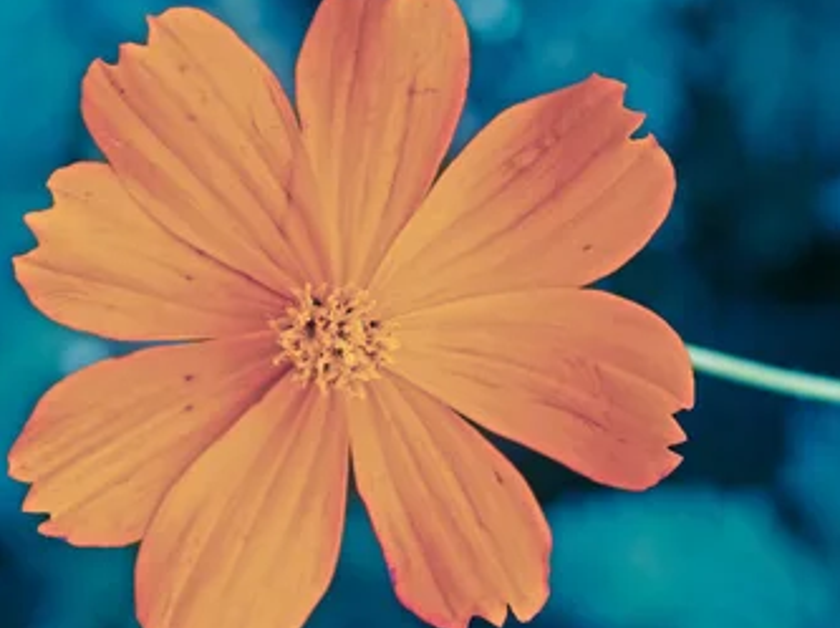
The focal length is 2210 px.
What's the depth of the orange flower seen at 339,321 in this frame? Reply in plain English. Maybe 18.6 centimeters.
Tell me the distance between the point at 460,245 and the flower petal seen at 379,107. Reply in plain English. 1.4 centimeters or so.
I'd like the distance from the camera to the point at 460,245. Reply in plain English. Close to 18.7 centimeters.
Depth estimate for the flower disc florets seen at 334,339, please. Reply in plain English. Somewhere near 18.6 centimeters.
